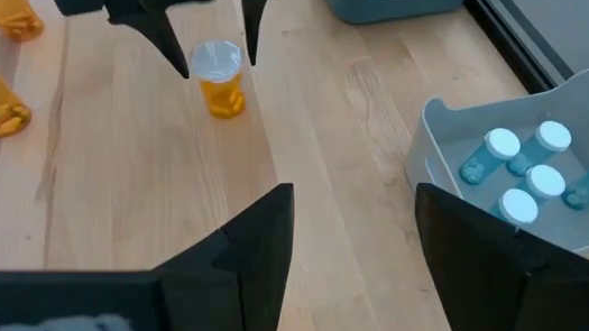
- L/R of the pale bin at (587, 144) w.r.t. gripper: right
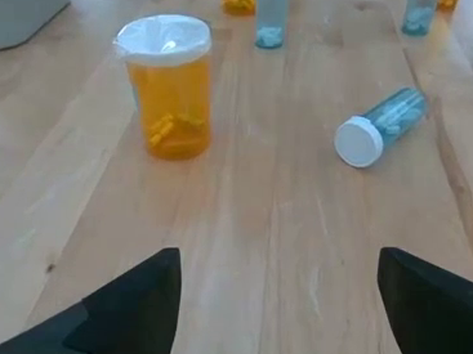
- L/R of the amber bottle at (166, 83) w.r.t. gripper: left
